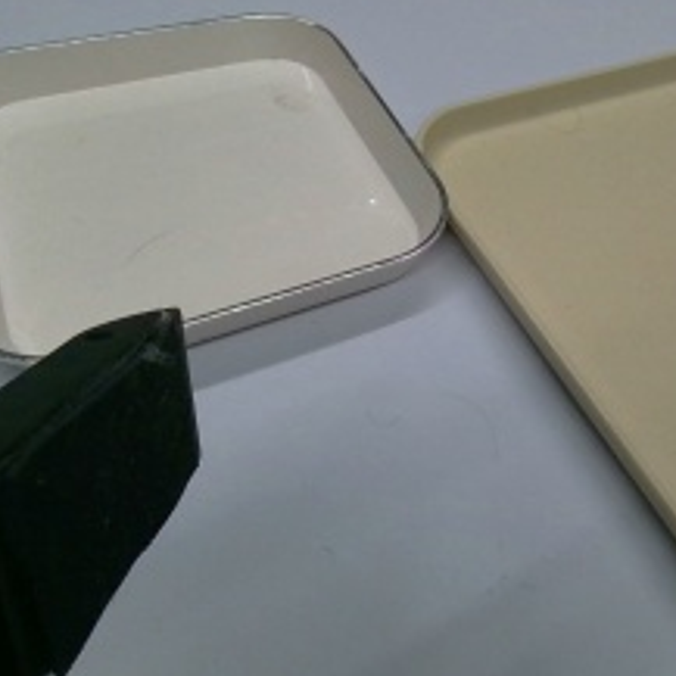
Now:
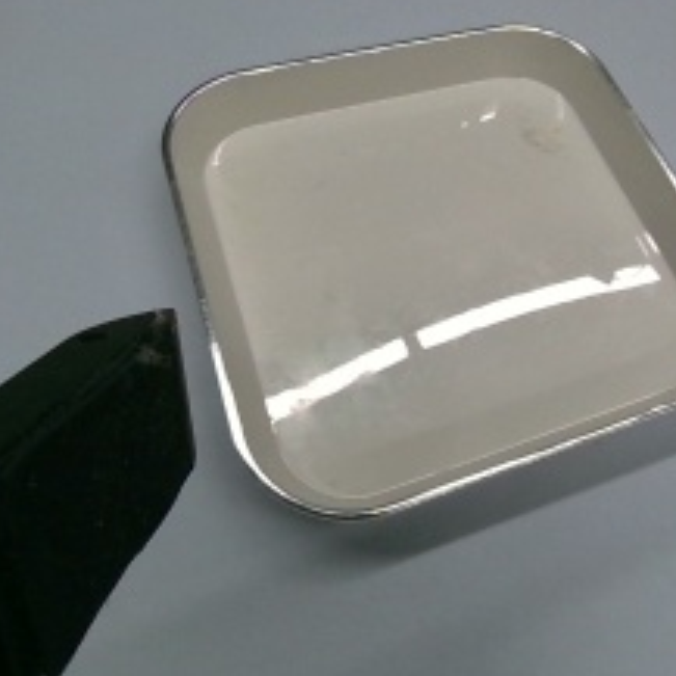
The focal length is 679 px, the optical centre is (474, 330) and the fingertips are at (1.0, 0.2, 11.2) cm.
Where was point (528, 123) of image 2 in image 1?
[280, 91]
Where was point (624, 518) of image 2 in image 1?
[333, 374]
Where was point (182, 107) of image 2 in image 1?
out of view
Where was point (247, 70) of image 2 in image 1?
[11, 49]
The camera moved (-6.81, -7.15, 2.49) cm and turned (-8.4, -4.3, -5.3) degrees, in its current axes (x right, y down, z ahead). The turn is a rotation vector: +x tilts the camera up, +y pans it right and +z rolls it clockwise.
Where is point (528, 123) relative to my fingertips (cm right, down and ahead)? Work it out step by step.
In image 1: (280, 91)
Lens distortion: small
Without the rotation = (280, 91) rotated by (8.4, 4.3, 5.3) degrees = (352, -38)
Shift in x = 352 - 528 = -176 px
Pixels from centre = 352 - 474 = -122 px
Depth = (focal length × move right - pixels from centre × move ahead) / shift = (679 × (-6.81) - (-122) × 2.49) / (-176) = (-4623.99 - (-303.78)) / (-176) = -4320.21 / (-176) = 24.5 cm
Right of the camera = (x - centre x) × depth / focal length = (528 - 474) × 24.5 / 679 = 1.9 cm
Down from the camera = (y - centre y) × depth / focal length = (123 - 330) × 24.5 / 679 = -7.5 cm
Offset = (right, down, depth) - fingertips = (1.9, -7.5, 24.5) - (1.0, 0.2, 11.2) = (0.9, -7.7, 13.3) cm
Is that point where the fingertips would close? no
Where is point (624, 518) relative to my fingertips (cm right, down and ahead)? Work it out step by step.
In image 1: (333, 374)
Lens distortion: small
Without the rotation = (333, 374) rotated by (8.4, 4.3, 5.3) degrees = (386, 264)
Shift in y = 264 - 518 = -254 px
Pixels from centre = 264 - 330 = -66 px
Depth = (focal length × move down - pixels from centre × move ahead) / shift = (679 × (-7.15) - (-66) × 2.49) / (-254) = (-4854.85 - (-164.34)) / (-254) = -4690.51 / (-254) = 18.5 cm
Right of the camera = (x - centre x) × depth / focal length = (624 - 474) × 18.5 / 679 = 4.1 cm
Down from the camera = (y - centre y) × depth / focal length = (518 - 330) × 18.5 / 679 = 5.1 cm
Offset = (right, down, depth) - fingertips = (4.1, 5.1, 18.5) - (1.0, 0.2, 11.2) = (3.1, 4.9, 7.3) cm
Is that point where the fingertips would close? no
